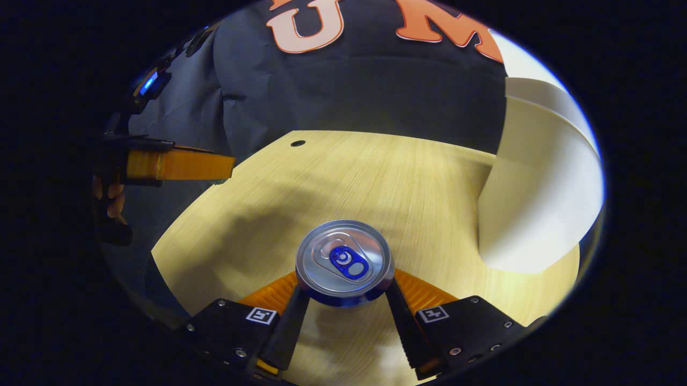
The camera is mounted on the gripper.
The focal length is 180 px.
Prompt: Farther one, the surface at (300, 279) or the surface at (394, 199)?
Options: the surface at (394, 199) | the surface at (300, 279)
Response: the surface at (394, 199)

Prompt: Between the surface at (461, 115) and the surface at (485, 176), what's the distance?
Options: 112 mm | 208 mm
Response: 208 mm

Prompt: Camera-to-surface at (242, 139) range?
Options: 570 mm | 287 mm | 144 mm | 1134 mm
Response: 570 mm

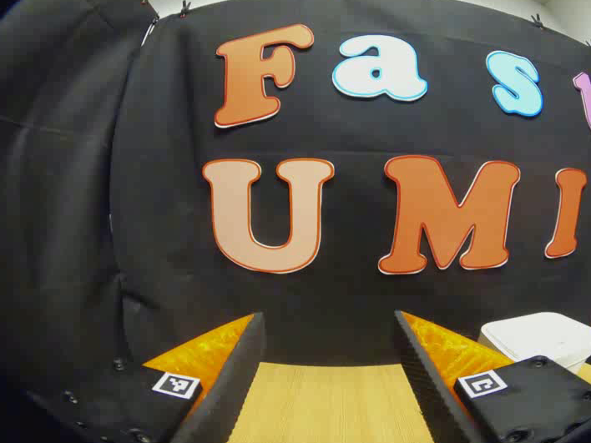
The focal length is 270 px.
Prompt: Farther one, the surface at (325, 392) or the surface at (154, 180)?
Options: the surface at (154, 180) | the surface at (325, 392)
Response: the surface at (154, 180)

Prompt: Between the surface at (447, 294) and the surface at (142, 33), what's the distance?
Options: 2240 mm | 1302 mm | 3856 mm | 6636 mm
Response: 1302 mm

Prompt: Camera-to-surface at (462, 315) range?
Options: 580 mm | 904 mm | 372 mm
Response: 580 mm

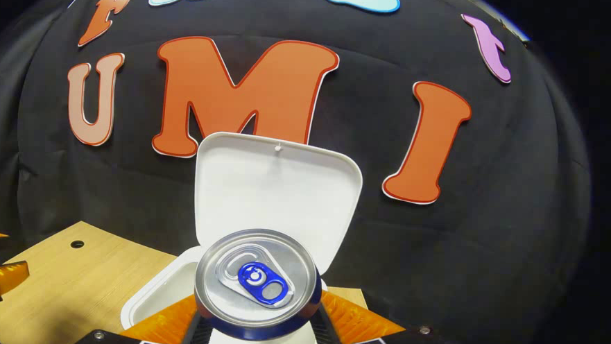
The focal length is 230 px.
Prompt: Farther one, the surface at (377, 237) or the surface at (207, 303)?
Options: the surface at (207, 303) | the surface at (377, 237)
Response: the surface at (377, 237)

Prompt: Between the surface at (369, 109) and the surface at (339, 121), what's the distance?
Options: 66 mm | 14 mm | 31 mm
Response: 66 mm

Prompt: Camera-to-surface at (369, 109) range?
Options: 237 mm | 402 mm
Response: 402 mm

